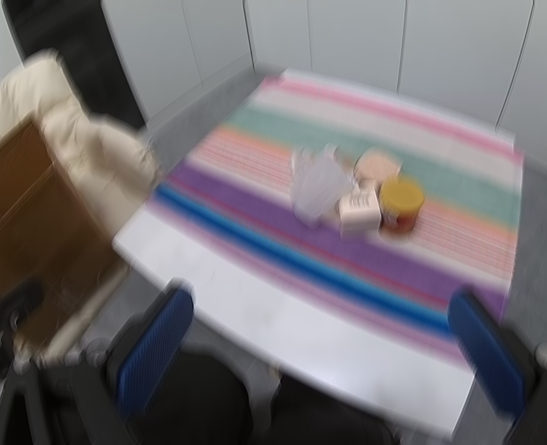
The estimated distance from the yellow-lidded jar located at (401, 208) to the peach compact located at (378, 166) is 106 mm.
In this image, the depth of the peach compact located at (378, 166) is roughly 428 mm.
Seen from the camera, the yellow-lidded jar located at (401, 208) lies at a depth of 346 mm.
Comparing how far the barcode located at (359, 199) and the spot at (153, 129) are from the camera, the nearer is the barcode located at (359, 199).
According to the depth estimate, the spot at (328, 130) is 538 mm from the camera.
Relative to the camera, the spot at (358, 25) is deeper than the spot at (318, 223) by 657 mm.
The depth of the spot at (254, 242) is 425 mm.
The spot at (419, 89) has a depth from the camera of 1125 mm.
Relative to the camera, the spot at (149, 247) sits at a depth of 452 mm.
